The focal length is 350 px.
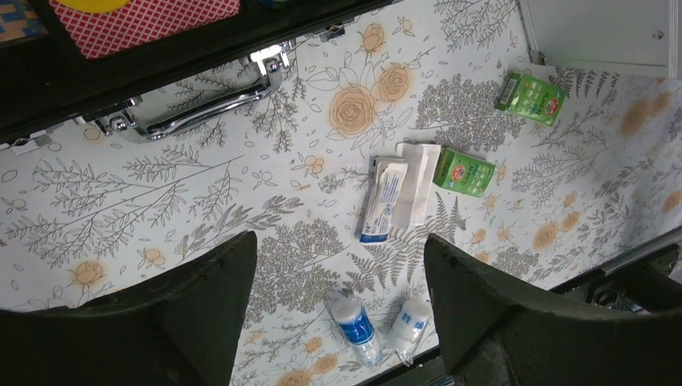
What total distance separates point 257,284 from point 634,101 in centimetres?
46.4

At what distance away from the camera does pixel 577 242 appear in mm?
479

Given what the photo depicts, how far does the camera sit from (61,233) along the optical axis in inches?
9.30

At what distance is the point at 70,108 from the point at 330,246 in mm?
217

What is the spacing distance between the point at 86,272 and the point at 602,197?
575 millimetres

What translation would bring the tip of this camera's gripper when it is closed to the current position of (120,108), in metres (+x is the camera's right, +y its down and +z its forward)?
(-0.119, -0.067, 0.038)

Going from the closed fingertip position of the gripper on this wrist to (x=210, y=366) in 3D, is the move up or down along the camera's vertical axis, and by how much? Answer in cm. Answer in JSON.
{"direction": "down", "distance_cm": 3.0}

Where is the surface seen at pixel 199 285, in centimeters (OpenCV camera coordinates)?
(-3.8, 2.4, 9.1)

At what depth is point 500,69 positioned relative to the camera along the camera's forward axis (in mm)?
311

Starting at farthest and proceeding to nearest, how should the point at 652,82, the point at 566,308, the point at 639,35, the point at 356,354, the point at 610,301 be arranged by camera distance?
1. the point at 610,301
2. the point at 652,82
3. the point at 356,354
4. the point at 639,35
5. the point at 566,308

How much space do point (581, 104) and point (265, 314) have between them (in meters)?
0.394

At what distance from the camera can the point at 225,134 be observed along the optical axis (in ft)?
0.816

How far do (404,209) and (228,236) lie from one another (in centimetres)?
16.0

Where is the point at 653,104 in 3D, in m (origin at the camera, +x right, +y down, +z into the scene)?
(0.374, -0.112, 0.412)

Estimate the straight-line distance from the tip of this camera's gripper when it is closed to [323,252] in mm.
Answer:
180

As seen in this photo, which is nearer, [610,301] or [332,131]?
[332,131]

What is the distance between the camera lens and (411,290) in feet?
1.290

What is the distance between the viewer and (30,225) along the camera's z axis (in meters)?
0.227

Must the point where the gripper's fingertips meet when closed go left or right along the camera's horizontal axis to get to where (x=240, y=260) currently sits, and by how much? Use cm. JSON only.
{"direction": "left", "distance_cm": 3.5}

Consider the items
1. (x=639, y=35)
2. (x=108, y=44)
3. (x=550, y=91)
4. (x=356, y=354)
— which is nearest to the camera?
(x=108, y=44)

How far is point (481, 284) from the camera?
0.290ft

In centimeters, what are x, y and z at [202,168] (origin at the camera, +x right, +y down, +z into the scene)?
(-10.3, -2.1, 25.3)

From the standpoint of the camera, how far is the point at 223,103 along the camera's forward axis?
0.230 m

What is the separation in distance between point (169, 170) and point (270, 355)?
0.219 meters

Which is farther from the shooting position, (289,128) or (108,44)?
(289,128)

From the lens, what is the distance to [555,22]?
0.271 metres

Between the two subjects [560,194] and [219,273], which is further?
[560,194]
